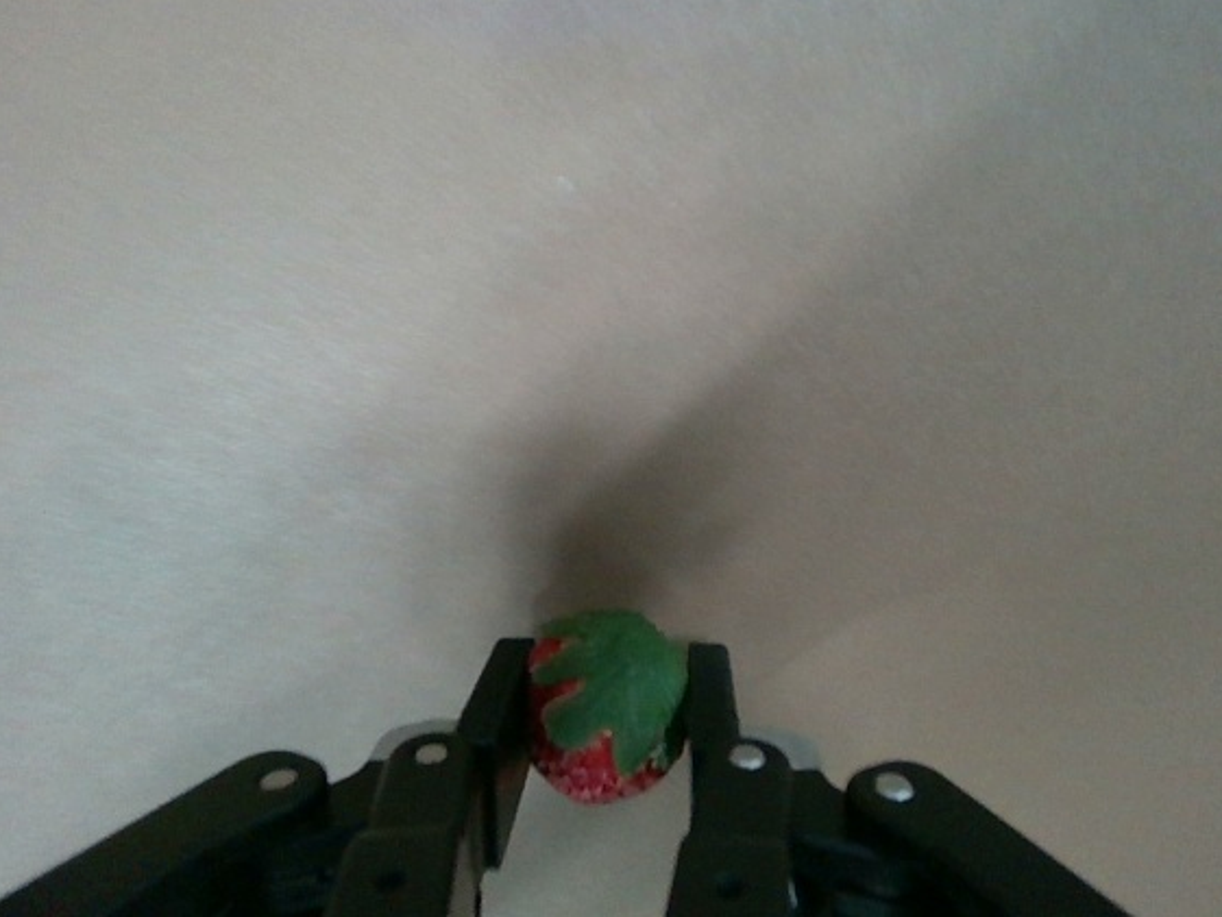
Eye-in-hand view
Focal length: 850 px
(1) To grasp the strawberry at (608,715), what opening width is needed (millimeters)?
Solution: 24 millimetres
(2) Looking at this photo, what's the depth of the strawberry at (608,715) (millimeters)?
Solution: 131 millimetres
